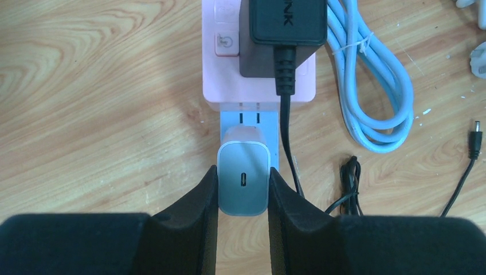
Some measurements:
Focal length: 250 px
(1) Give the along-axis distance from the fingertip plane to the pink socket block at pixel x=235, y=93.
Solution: 1.7 centimetres
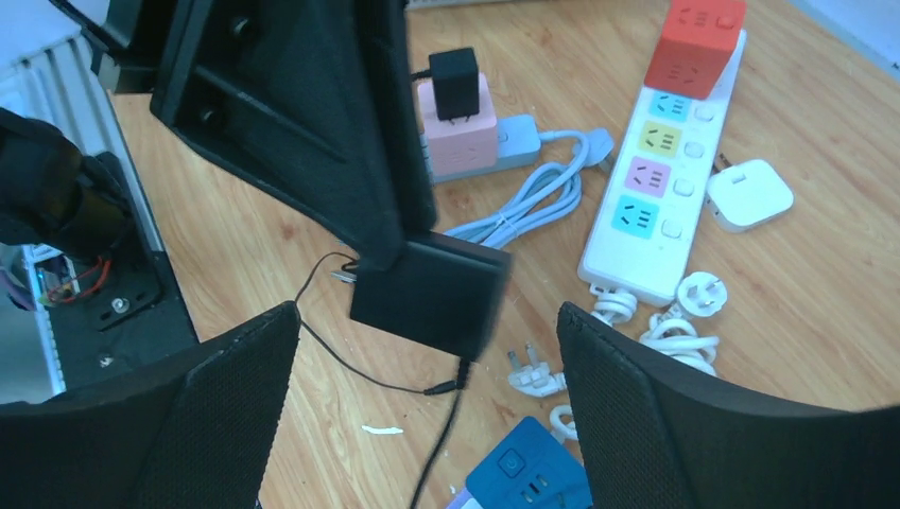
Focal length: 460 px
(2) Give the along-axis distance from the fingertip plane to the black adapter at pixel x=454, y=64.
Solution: 23.8 centimetres
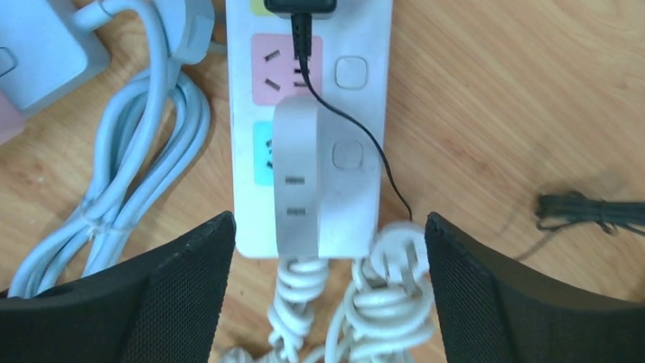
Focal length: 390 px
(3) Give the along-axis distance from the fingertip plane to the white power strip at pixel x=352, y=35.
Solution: 8.7 centimetres
